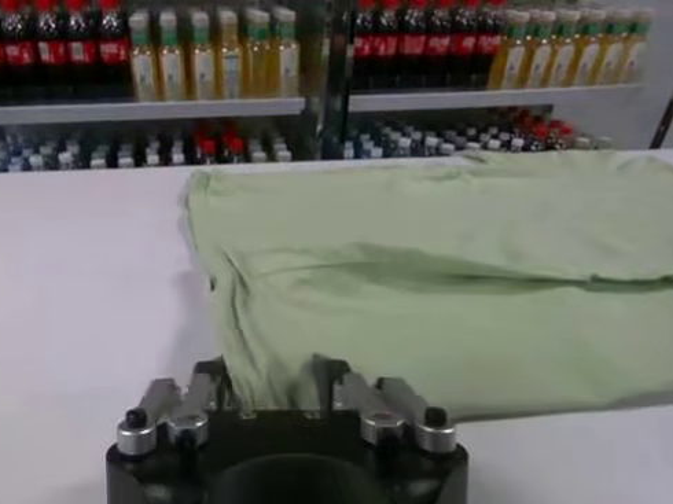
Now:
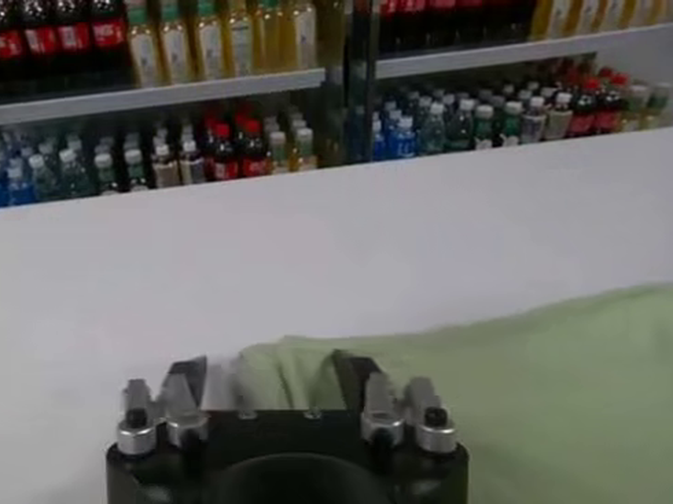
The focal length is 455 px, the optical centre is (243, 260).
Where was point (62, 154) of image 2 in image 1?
[61, 156]
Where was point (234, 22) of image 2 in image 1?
[226, 51]
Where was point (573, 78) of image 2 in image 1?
[528, 127]
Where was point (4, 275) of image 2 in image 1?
[12, 215]
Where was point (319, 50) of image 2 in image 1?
[300, 82]
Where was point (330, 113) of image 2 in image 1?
[308, 139]
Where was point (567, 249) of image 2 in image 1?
[448, 224]
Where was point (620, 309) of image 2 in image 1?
[470, 259]
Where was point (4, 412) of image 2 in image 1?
[9, 293]
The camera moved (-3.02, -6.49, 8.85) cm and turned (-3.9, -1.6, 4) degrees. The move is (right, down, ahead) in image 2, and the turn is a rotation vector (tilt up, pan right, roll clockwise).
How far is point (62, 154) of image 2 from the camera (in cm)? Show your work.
Same point in image 1: (61, 156)
Lens distortion: small
Corrected for the turn = (61, 156) rotated by (3.9, 1.6, -4) degrees = (65, 137)
Shift in y = 137 - 154 = -17 px
Pixels from centre = 137 - 260 = -123 px
Depth = (focal length * move down - pixels from centre * move ahead) / shift = (455 * (-6.49) - (-123) * 8.85) / (-17) = (-2952.95 - (-1088.55)) / (-17) = -1864.4 / (-17) = 109.7 cm
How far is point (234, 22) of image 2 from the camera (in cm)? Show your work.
Same point in image 1: (226, 51)
Lens distortion: small
Corrected for the turn = (226, 51) rotated by (3.9, 1.6, -4) degrees = (222, 14)
Shift in x = 222 - 234 = -12 px
Pixels from centre = 222 - 243 = -21 px
Depth = (focal length * move right - pixels from centre * move ahead) / shift = (455 * (-3.02) - (-21) * 8.85) / (-12) = (-1374.1 - (-185.85)) / (-12) = -1188.25 / (-12) = 99.0 cm
